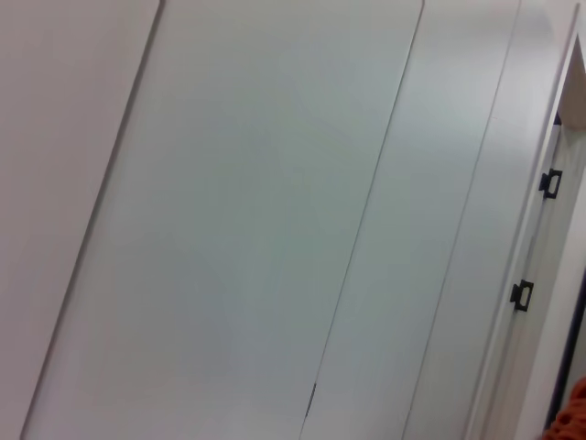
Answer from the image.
Question: How far does the surface at (169, 36) lie from the point of view of this shot?
Answer: about 16.0 inches

Question: How far away from the viewer does the surface at (54, 277) sit?
Answer: about 14.5 inches

Question: What's nearer the camera in this picture, the surface at (255, 83) or the surface at (155, 130)?
Answer: the surface at (155, 130)

Question: The surface at (59, 318) is less than 7 inches from camera, true?
Answer: nope

Question: Would the surface at (157, 170) be more than 30 inches from the camera in this shot?
Answer: nope

